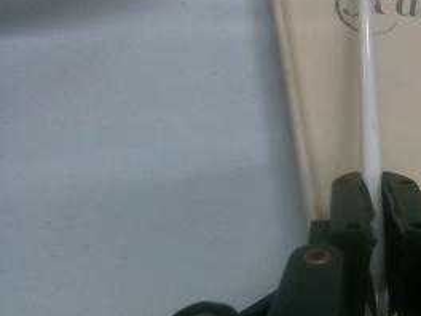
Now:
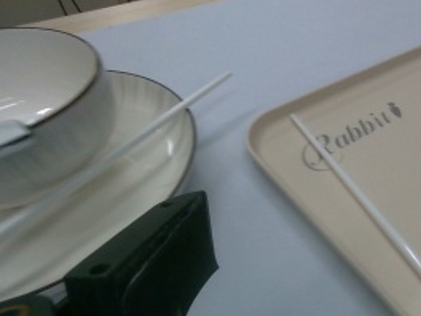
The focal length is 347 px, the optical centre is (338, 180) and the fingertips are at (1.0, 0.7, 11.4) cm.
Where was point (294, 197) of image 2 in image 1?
[285, 37]
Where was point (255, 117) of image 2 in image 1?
out of view
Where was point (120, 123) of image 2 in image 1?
out of view
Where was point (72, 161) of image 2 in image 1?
out of view
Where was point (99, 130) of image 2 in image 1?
out of view
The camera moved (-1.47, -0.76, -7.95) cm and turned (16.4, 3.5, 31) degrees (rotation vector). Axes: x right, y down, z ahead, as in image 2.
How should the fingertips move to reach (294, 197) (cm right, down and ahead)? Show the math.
Same point in image 1: (285, 37)
Lens distortion: small
Corrected for the turn = (285, 37) rotated by (-16.4, -3.5, -31) degrees = (230, 188)
Parallax in x = 230 - 294 = -64 px
Pixels from centre = 230 - 338 = -108 px
Depth = (focal length * move right - pixels from centre * move ahead) / parallax = (347 * (-1.47) - (-108) * (-7.95)) / (-64) = (-510.09 - 858.6) / (-64) = -1368.69 / (-64) = 21.4 cm
Right of the camera = (x - centre x) * depth / focal length = (294 - 338) * 21.4 / 347 = -2.7 cm
Down from the camera = (y - centre y) * depth / focal length = (197 - 180) * 21.4 / 347 = 1.0 cm
From the fingertips = (right, down, depth) - fingertips = (-2.7, 1.0, 21.4) - (1.0, 0.7, 11.4) = (-3.7, 0.3, 10.0) cm
Is that point where the fingertips would close? no
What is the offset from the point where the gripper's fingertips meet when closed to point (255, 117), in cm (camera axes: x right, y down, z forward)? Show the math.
Same point in image 1: out of view, so can't triangulate
Estimated depth: about 25.5 cm
Right of the camera = (x - centre x) * depth / focal length = (255 - 338) * 25.5 / 347 = -6.1 cm
Down from the camera = (y - centre y) * depth / focal length = (117 - 180) * 25.5 / 347 = -4.6 cm
From the fingertips = (right, down, depth) - fingertips = (-6.1, -4.6, 25.5) - (1.0, 0.7, 11.4) = (-7.1, -5.3, 14.1) cm
Is that point where the fingertips would close? no
